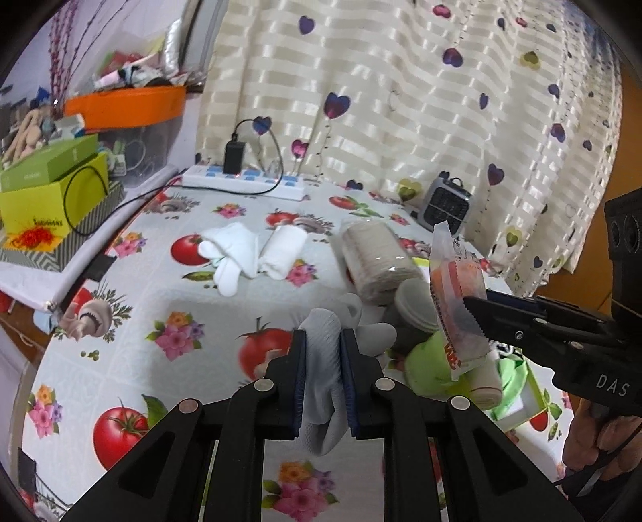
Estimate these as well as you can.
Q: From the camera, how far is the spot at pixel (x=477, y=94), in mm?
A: 420 millimetres
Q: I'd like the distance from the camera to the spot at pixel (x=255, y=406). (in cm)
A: 6.7 centimetres
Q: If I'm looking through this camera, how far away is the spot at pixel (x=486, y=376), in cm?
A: 19.6 centimetres
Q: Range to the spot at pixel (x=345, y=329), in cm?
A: 11.6 centimetres
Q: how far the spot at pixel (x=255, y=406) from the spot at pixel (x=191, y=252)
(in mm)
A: 278 millimetres
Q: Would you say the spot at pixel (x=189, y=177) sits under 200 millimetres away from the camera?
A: no
